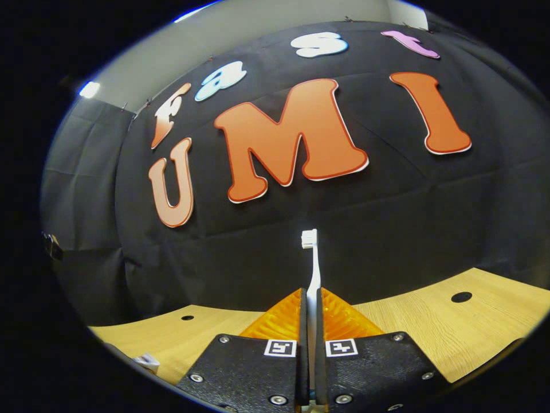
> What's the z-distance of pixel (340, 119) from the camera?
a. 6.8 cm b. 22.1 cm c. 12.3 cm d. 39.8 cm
d
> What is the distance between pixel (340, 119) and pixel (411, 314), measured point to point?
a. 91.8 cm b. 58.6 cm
b
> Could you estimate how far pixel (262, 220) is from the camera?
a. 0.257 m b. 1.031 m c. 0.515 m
c
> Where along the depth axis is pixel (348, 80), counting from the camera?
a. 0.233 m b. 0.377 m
b
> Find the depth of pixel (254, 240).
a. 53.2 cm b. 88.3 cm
a
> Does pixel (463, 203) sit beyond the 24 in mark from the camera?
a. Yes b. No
b
